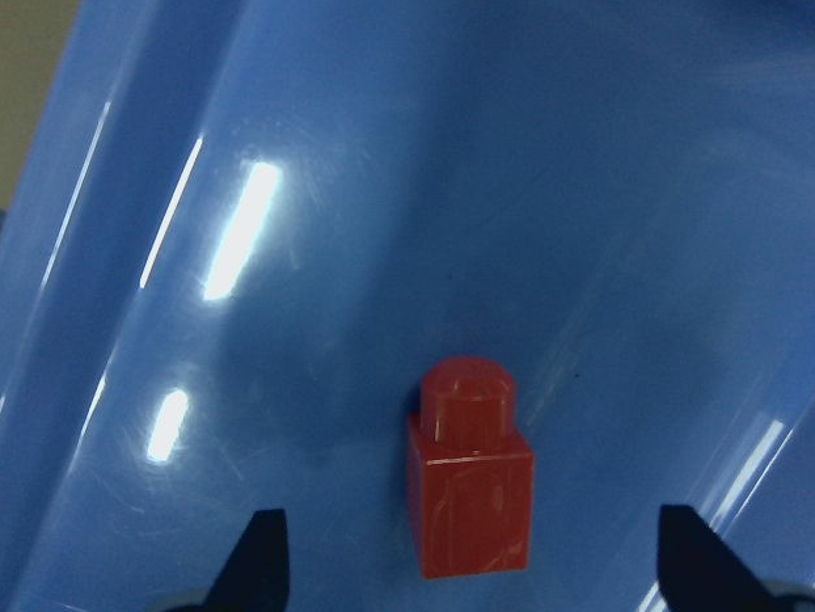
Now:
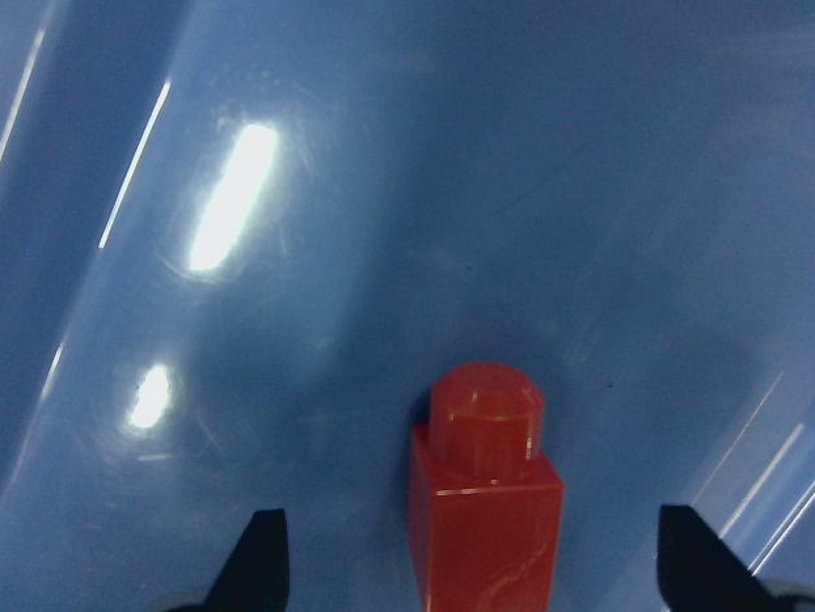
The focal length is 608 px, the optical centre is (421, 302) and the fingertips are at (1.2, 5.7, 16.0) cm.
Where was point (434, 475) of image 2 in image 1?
[424, 448]
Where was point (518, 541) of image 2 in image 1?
[497, 503]
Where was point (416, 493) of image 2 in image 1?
[411, 468]
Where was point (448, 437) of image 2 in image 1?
[435, 417]
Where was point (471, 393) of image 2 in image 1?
[453, 381]
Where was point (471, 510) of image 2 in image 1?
[455, 476]
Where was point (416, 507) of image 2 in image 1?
[411, 480]
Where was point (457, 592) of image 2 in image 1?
[448, 549]
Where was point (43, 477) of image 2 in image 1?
[95, 467]
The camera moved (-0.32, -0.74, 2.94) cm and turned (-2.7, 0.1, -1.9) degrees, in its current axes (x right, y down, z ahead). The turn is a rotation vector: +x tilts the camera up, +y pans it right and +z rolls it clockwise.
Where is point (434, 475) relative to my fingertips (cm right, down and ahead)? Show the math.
In image 1: (424, 448)
Lens distortion: small
Without the rotation = (424, 448) rotated by (2.7, -0.1, 1.9) degrees = (419, 418)
Disparity in y = 418 - 475 = -57 px
Pixels from centre = 418 - 302 = 116 px
Depth = (focal length * move down - pixels from centre * move ahead) / disparity = (608 * (-0.74) - 116 * 2.94) / (-57) = (-449.92 - 341.04) / (-57) = -790.96 / (-57) = 13.9 cm
Right of the camera = (x - centre x) * depth / focal length = (434 - 421) * 13.9 / 608 = 0.3 cm
Down from the camera = (y - centre y) * depth / focal length = (475 - 302) * 13.9 / 608 = 4.0 cm
Offset = (right, down, depth) - fingertips = (0.3, 4.0, 13.9) - (1.2, 5.7, 16.0) = (-0.9, -1.7, -2.1) cm
Between the fingers? no
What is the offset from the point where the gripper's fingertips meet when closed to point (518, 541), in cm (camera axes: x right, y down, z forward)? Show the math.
In image 1: (497, 503)
Lens distortion: small
Without the rotation = (497, 503) rotated by (2.7, -0.1, 1.9) degrees = (489, 474)
Disparity in y = 474 - 541 = -67 px
Pixels from centre = 474 - 302 = 172 px
Depth = (focal length * move down - pixels from centre * move ahead) / disparity = (608 * (-0.74) - 172 * 2.94) / (-67) = (-449.92 - 505.68) / (-67) = -955.6 / (-67) = 14.3 cm
Right of the camera = (x - centre x) * depth / focal length = (518 - 421) * 14.3 / 608 = 2.3 cm
Down from the camera = (y - centre y) * depth / focal length = (541 - 302) * 14.3 / 608 = 5.6 cm
Offset = (right, down, depth) - fingertips = (2.3, 5.6, 14.3) - (1.2, 5.7, 16.0) = (1.1, -0.1, -1.7) cm
Between the fingers? yes
